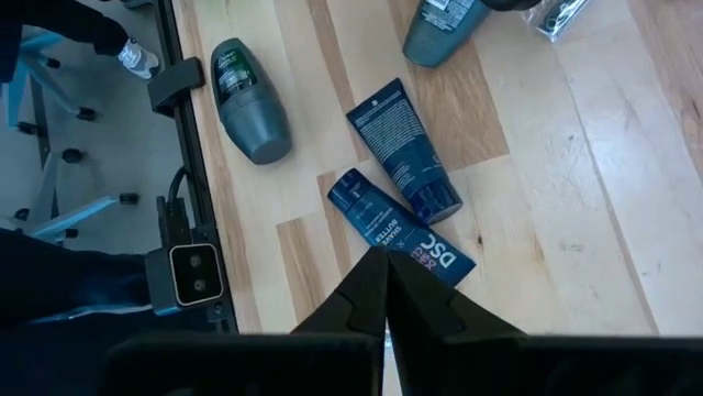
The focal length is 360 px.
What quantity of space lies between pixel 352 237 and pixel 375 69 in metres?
0.123

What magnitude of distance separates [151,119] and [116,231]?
47.2 centimetres

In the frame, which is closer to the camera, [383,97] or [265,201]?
[383,97]

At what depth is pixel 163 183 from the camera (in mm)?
1362

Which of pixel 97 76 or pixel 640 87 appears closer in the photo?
pixel 640 87

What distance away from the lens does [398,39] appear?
256mm

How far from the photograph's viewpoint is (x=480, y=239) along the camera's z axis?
0.757 ft

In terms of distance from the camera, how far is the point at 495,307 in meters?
0.226

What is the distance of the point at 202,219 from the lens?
30.1cm

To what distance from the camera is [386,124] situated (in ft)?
0.800

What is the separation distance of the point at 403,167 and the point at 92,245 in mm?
1681

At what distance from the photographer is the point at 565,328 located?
213 mm

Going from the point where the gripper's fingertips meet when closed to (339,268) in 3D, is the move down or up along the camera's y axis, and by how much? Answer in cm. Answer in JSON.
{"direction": "down", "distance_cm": 3.2}

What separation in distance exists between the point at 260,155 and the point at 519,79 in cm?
17.9

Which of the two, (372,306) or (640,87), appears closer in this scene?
(372,306)

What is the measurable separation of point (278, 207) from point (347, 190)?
0.073 m

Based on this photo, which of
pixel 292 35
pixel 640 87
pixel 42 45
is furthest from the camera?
pixel 42 45

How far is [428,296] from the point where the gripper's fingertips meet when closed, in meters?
0.037

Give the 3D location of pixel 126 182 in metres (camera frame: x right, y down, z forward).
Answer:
(-0.905, -0.071, 1.424)

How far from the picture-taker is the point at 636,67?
0.208 m

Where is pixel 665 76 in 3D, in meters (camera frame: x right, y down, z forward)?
(0.180, -0.071, 0.203)

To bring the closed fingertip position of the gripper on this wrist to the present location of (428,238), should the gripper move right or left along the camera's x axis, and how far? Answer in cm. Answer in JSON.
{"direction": "right", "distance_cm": 3.9}

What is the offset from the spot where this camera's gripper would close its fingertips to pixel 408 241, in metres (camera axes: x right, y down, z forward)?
(0.025, 0.008, 0.121)

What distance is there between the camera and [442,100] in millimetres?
244

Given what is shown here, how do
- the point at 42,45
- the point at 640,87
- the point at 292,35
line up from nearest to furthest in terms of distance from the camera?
the point at 640,87 → the point at 292,35 → the point at 42,45

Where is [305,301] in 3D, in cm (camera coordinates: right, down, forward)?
(-3.5, 7.7, 26.8)

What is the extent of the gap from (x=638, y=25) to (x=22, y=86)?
2142 millimetres
